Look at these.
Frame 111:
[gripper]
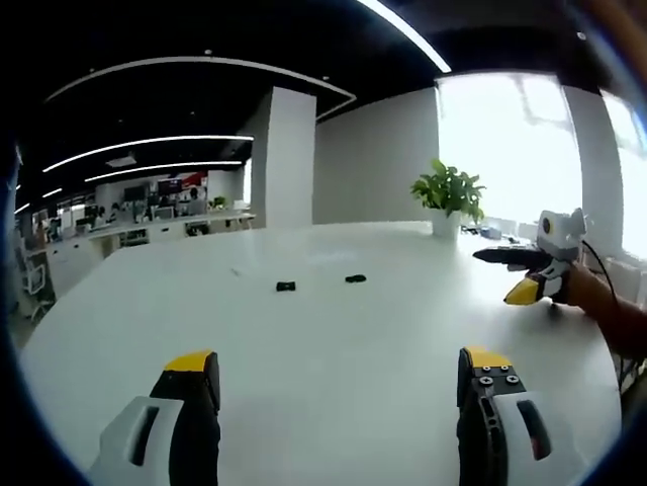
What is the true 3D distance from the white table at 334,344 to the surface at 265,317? 8.9 cm
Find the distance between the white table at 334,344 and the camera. 19.0 cm
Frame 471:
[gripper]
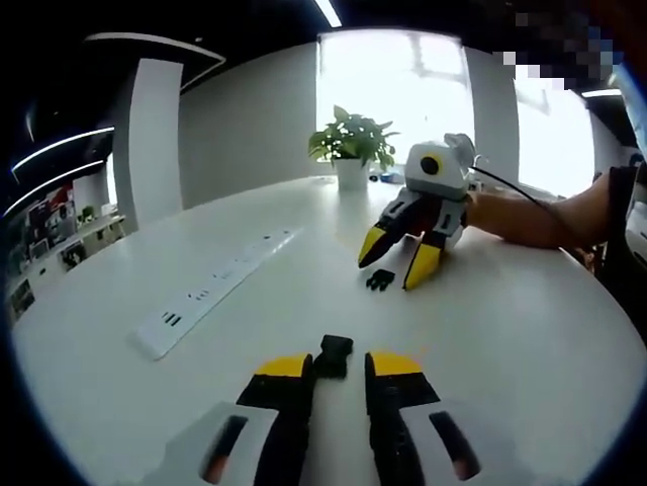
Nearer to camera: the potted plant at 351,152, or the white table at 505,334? The white table
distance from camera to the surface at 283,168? 220.7 cm
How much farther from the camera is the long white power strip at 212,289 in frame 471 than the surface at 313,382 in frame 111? 5.9 cm
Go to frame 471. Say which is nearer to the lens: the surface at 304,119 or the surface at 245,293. The surface at 245,293
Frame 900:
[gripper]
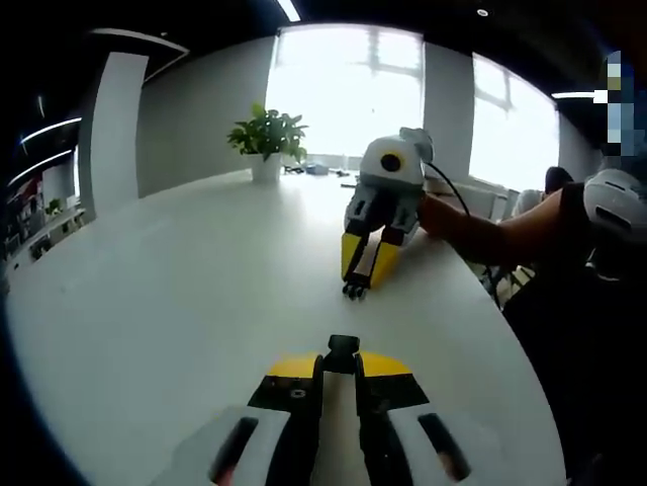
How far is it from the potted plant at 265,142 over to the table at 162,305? 78.6 cm
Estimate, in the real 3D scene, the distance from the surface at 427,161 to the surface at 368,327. 21.2 cm
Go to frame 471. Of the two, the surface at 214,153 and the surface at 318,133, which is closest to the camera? The surface at 318,133
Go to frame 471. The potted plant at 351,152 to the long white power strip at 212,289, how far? 69.4 cm
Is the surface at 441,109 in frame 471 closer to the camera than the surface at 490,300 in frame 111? Nope
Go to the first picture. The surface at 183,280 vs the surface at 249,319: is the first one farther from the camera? Yep
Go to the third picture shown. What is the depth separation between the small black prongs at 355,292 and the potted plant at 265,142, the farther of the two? 55.1 cm
